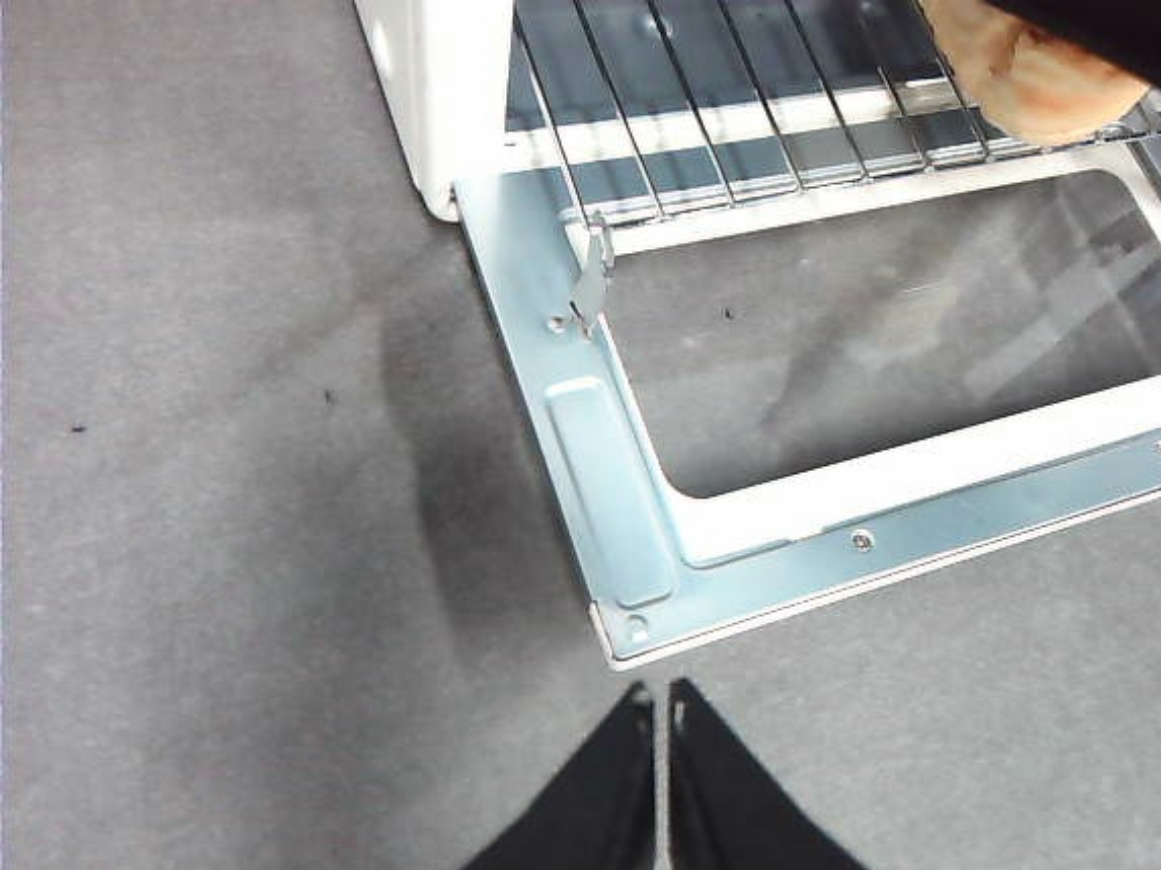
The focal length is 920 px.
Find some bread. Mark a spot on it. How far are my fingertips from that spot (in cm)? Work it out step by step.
Where the fingertips would meet: pixel (663, 673), depth ≈ 13.3 cm
Bread: pixel (1038, 86), depth ≈ 26.8 cm
Ahead = object depth − fingertip depth = 26.8 − 13.3 = 13.5 cm
Right of the fingertips ≈ 10.8 cm
Down from the fingertips ≈ -14.3 cm
Straight-line distance = √(ahead² + right² + down²) = √(13.5² + 10.8² + (-14.3)²) = 22.4 cm
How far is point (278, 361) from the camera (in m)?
0.303
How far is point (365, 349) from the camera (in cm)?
31.1
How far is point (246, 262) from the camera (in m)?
0.314
